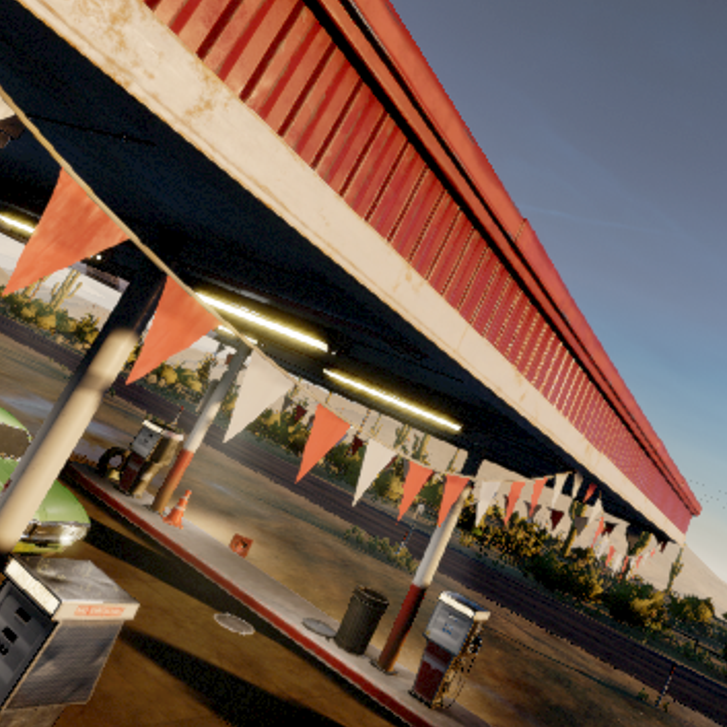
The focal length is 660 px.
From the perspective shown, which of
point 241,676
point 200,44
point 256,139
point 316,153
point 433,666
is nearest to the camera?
point 200,44

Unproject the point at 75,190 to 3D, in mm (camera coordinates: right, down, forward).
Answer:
(-834, -527, 2083)

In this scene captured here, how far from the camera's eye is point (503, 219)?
3.11m

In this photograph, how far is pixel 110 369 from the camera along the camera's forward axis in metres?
5.62

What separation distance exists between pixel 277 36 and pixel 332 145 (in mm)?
415

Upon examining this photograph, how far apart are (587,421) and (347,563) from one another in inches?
555

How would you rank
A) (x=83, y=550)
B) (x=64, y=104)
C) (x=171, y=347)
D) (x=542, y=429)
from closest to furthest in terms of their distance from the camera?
(x=171, y=347)
(x=64, y=104)
(x=542, y=429)
(x=83, y=550)

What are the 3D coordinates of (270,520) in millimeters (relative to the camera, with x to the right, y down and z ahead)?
(-2436, 4314, 20019)

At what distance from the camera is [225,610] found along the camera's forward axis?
11715mm

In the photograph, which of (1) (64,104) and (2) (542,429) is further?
(2) (542,429)

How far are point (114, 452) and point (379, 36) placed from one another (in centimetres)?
1527

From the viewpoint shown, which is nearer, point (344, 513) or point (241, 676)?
point (241, 676)

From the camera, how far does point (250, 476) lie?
26.3 metres

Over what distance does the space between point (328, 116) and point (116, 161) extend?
2357mm

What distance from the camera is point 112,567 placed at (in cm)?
1151

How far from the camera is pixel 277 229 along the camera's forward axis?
241 centimetres

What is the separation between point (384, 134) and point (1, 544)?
4561mm

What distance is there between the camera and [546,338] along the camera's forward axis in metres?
4.20

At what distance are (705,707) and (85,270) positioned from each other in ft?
65.7

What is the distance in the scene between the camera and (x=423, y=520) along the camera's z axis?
3878 centimetres

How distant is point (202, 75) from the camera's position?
1.83 meters

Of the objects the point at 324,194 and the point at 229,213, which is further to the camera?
the point at 229,213

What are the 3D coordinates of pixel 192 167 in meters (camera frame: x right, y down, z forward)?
(-0.52, -0.63, 2.13)
